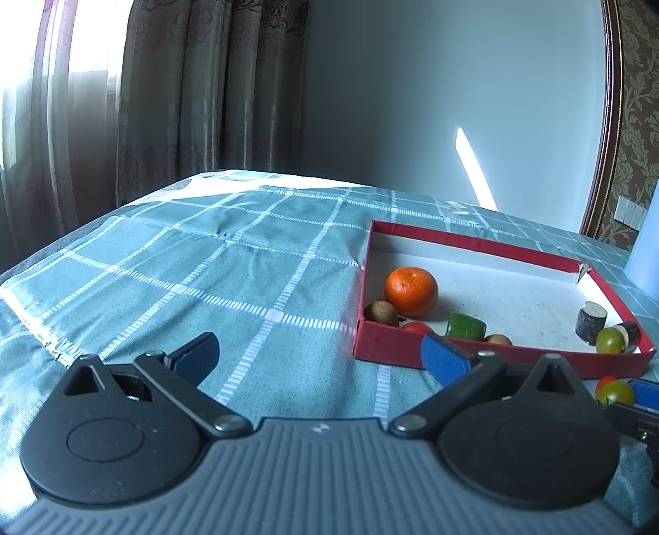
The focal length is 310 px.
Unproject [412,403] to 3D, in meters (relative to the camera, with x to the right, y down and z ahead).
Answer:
(0.056, 0.087, 0.167)

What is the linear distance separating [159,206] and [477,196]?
1.06 meters

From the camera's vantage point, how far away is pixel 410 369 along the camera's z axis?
192 millimetres

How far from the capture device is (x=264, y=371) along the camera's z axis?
0.18 metres

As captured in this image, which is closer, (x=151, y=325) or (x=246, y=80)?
(x=151, y=325)

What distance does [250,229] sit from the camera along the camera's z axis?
366mm

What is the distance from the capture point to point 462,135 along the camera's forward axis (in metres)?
0.99

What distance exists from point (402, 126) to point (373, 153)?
164 mm

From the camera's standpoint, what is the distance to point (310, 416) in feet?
0.50

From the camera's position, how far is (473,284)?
0.979 feet

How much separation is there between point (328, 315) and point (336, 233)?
0.537 feet

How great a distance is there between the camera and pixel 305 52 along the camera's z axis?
3.649 feet

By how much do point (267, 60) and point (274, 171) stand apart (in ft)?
1.54

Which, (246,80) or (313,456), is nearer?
(313,456)

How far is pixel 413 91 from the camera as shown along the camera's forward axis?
1005mm

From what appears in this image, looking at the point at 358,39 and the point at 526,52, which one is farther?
the point at 358,39

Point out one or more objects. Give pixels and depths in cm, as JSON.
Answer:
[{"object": "tabletop", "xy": [231, 280], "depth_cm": 27.0}]

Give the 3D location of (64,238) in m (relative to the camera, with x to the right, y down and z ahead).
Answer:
(-0.348, -0.030, 0.308)
